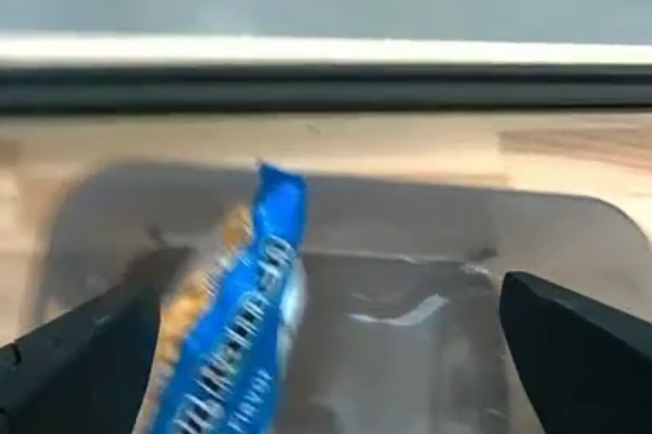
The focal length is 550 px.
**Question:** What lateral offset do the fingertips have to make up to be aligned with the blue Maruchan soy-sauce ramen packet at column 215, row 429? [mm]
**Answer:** left by 26

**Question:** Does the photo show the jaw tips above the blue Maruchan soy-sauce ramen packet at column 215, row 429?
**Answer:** yes

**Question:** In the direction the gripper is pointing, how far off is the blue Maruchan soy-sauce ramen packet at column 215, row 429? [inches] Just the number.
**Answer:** 0.3

